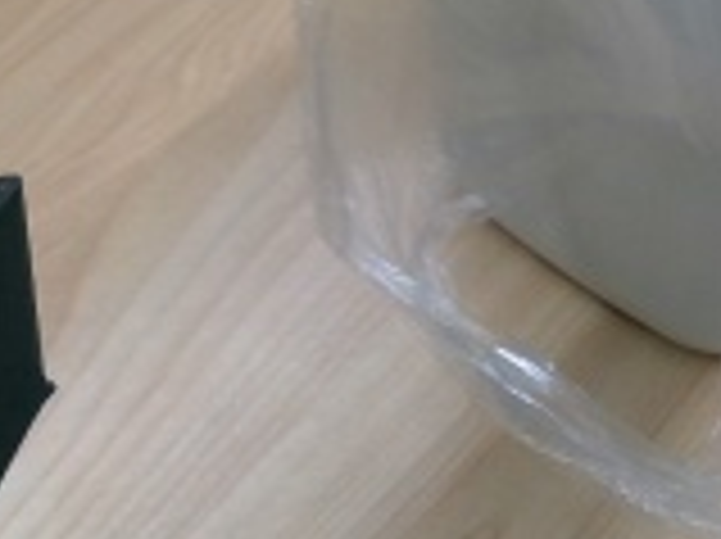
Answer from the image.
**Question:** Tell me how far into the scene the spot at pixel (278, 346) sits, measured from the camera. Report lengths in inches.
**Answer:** Somewhere near 9.4 in.

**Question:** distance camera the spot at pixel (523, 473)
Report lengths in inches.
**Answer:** It's roughly 8.5 in from the lens.

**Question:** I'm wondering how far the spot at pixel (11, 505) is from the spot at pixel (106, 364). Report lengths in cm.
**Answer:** Estimated: 3.9 cm.

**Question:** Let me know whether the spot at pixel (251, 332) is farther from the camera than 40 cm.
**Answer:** No.

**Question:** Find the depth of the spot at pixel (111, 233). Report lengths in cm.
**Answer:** 26.3 cm from the camera.

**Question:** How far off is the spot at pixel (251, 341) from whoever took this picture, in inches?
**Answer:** Its depth is about 9.4 in.

